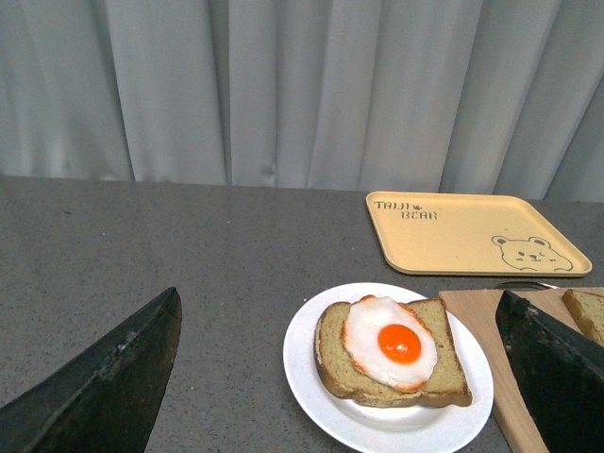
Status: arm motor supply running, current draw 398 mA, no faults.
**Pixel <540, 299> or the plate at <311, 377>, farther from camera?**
pixel <540, 299>

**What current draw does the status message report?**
398 mA

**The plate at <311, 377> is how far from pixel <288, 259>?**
0.215 meters

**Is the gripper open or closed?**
It is open.

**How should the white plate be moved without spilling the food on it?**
Keep it level and move slowly.

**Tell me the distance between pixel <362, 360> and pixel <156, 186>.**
0.539 meters

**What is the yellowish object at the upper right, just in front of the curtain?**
It is a tray with a bear face drawn on it.

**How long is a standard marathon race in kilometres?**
About 42.2 kilometres

